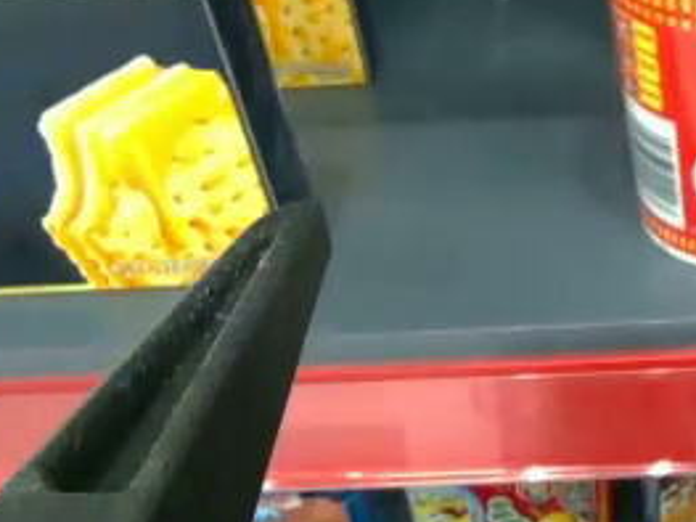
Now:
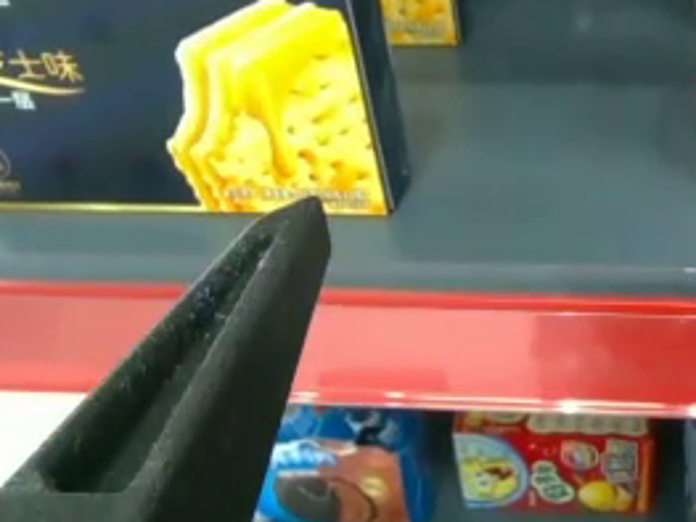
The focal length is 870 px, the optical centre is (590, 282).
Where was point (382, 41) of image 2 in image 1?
[271, 96]
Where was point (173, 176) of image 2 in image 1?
[53, 255]
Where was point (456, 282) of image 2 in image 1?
[370, 352]
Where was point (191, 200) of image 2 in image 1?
[77, 278]
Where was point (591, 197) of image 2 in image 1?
[513, 245]
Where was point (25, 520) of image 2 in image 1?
on the gripper
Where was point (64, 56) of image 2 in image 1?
out of view
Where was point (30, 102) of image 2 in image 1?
out of view
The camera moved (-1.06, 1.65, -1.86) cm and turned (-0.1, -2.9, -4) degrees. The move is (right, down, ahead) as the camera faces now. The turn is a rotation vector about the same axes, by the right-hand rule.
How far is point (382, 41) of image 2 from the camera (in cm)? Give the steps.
In image 1: (271, 96)
Lens distortion: small
Without the rotation = (271, 96) rotated by (0.1, 2.9, 4) degrees = (333, 78)
Shift in x = 333 − 382 = -49 px
Pixels from centre = 333 − 590 = -257 px
Depth = (focal length × move right − pixels from centre × move ahead) / shift = (870 × (-1.06) − (-257) × (-1.86)) / (-49) = (-922.2 − 478.02) / (-49) = -1400.22 / (-49) = 28.6 cm
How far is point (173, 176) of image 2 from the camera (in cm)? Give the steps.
In image 1: (53, 255)
Lens distortion: small
Without the rotation = (53, 255) rotated by (0.1, 2.9, 4) degrees = (115, 219)
Shift in x = 115 − 173 = -58 px
Pixels from centre = 115 − 590 = -475 px
Depth = (focal length × move right − pixels from centre × move ahead) / shift = (870 × (-1.06) − (-475) × (-1.86)) / (-58) = (-922.2 − 883.5) / (-58) = -1805.7 / (-58) = 31.1 cm
